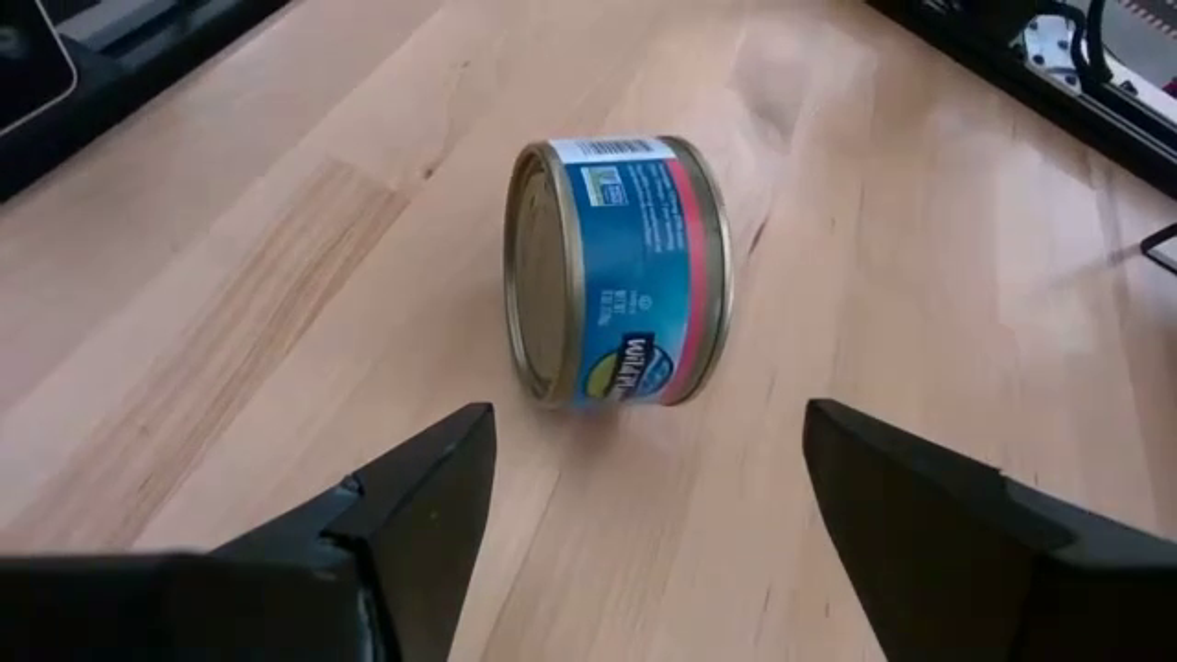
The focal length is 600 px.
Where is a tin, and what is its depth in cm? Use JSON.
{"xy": [615, 241], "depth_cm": 14.3}
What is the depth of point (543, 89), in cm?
28.0
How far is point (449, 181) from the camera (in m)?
0.237
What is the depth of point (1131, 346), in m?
0.350
